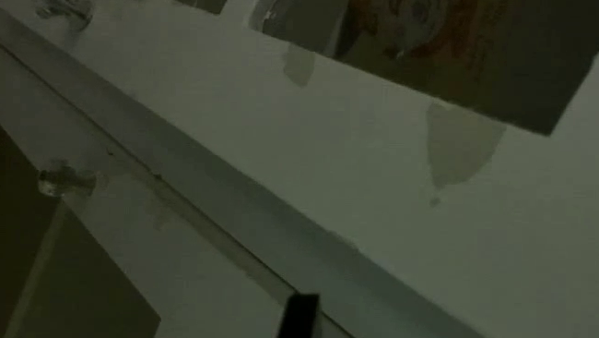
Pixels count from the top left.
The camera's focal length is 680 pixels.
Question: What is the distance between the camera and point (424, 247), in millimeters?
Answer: 204 mm

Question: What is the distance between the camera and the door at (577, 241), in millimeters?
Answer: 172 mm

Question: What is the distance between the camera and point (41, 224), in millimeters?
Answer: 690 mm

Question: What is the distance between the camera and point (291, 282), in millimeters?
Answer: 351 mm

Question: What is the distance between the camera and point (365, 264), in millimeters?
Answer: 316 mm

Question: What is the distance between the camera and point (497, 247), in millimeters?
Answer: 188 mm

